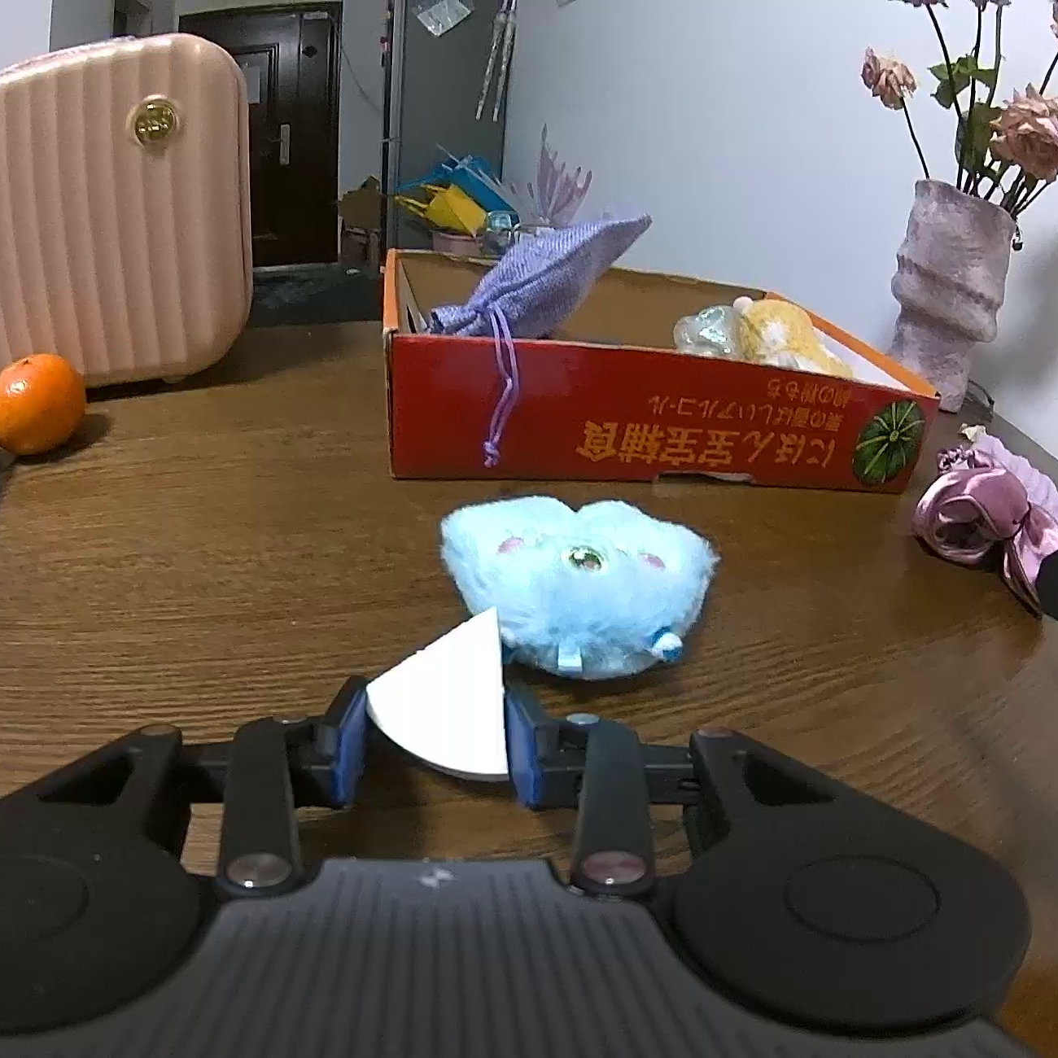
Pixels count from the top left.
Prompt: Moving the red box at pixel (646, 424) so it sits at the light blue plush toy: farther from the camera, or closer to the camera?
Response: closer

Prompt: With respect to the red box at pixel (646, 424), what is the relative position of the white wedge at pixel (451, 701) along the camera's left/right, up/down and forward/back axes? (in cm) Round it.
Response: left by 9cm; down by 9cm; back by 13cm

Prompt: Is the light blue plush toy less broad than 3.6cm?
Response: no

